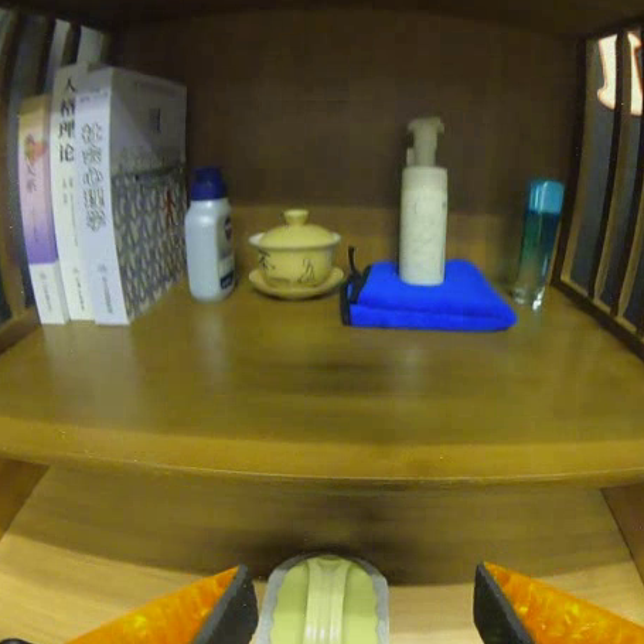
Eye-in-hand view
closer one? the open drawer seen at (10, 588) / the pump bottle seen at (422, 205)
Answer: The open drawer.
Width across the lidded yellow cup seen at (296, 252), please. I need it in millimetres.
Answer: Approx. 75 mm.
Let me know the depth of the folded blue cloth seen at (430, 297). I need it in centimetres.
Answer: Approx. 37.3 cm.
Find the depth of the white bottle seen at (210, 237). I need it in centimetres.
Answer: Approx. 36.2 cm.
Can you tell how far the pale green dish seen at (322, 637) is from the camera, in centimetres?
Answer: Approx. 20.0 cm.
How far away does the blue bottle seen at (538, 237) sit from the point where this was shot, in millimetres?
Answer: Approx. 395 mm.
